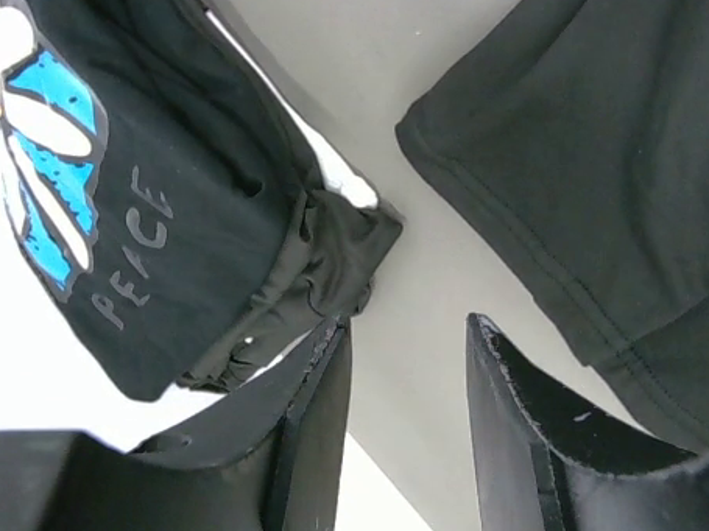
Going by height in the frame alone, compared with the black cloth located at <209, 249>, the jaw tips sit lower.
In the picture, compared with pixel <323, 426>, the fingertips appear higher.
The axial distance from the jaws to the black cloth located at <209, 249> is 122 mm.
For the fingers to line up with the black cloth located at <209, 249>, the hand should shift 102 mm left.
